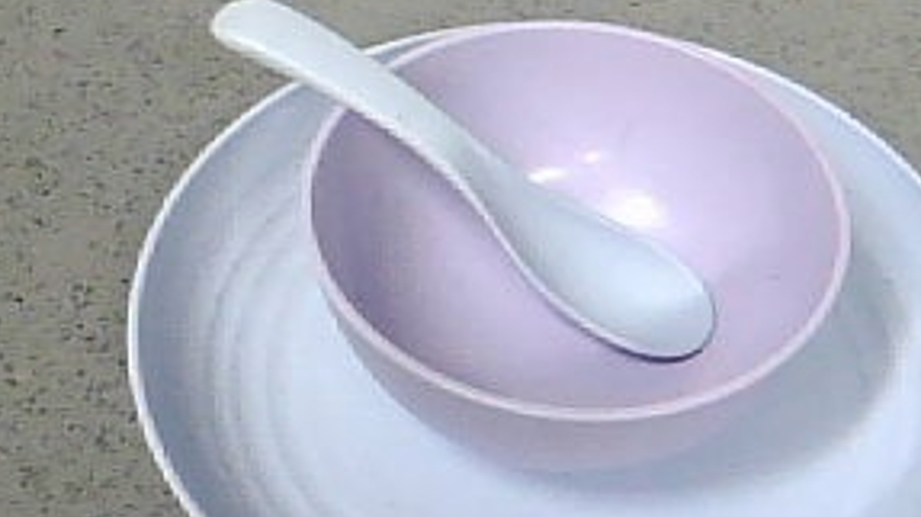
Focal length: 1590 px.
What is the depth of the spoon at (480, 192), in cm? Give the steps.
True size: about 14.9 cm
Endpoints: (215, 16), (704, 342)
Apparent size = sqrt((704 - 215)^2 + (342 - 16)^2) = 588 px
Depth = focal length * true size / apparent size = 1590 * 14.9 / 588 = 40.3 cm
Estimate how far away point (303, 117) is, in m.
0.449
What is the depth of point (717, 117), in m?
0.438
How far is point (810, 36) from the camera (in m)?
0.544
